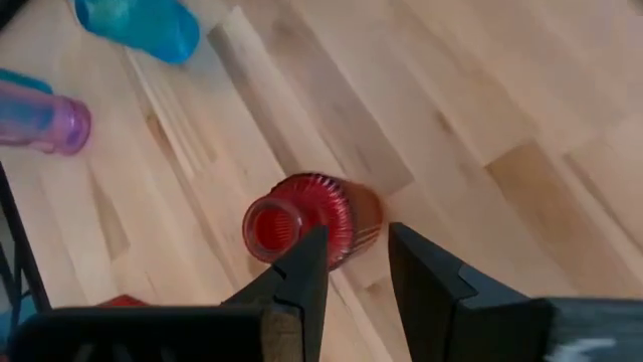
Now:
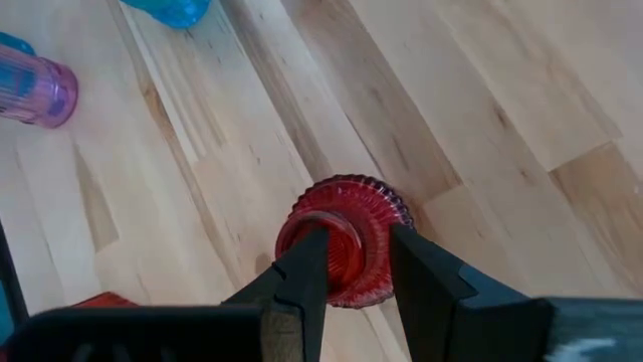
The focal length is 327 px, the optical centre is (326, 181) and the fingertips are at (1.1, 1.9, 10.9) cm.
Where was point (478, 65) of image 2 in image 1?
[421, 79]
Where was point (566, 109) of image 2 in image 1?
[494, 112]
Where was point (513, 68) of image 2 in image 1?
[449, 80]
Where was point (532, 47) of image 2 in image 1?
[463, 61]
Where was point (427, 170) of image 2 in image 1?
[385, 171]
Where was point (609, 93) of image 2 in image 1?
[527, 96]
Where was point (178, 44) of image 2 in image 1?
[173, 77]
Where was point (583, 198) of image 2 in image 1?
[512, 188]
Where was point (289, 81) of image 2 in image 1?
[268, 103]
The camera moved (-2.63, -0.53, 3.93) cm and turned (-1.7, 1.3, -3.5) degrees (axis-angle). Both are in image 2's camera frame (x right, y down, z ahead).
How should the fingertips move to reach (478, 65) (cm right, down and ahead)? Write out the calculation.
In image 1: (421, 79)
Lens distortion: small
Without the rotation = (421, 79) rotated by (1.7, -1.3, 3.5) degrees = (420, 75)
Disparity in x = 420 - 478 = -58 px
Pixels from centre = 420 - 326 = 94 px
Depth = (focal length * move right - pixels from centre * move ahead) / disparity = (327 * (-2.63) - 94 * 3.93) / (-58) = (-860.01 - 369.42) / (-58) = -1229.43 / (-58) = 21.2 cm
Right of the camera = (x - centre x) * depth / focal length = (478 - 326) * 21.2 / 327 = 9.9 cm
Down from the camera = (y - centre y) * depth / focal length = (65 - 181) * 21.2 / 327 = -7.5 cm
Offset = (right, down, depth) - fingertips = (9.9, -7.5, 21.2) - (1.1, 1.9, 10.9) = (8.8, -9.4, 10.3) cm
Between the fingers? no
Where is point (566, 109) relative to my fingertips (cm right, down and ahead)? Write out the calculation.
In image 1: (494, 112)
Lens distortion: small
Without the rotation = (494, 112) rotated by (1.7, -1.3, 3.5) degrees = (490, 113)
Disparity in x = 490 - 566 = -76 px
Pixels from centre = 490 - 326 = 164 px
Depth = (focal length * move right - pixels from centre * move ahead) / disparity = (327 * (-2.63) - 164 * 3.93) / (-76) = (-860.01 - 644.52) / (-76) = -1504.53 / (-76) = 19.8 cm
Right of the camera ≈ 14.7 cm
Down from the camera ≈ -4.4 cm
Offset = (right, down, depth) - fingertips = (14.7, -4.4, 19.8) - (1.1, 1.9, 10.9) = (13.6, -6.3, 8.9) cm
Between the fingers? no
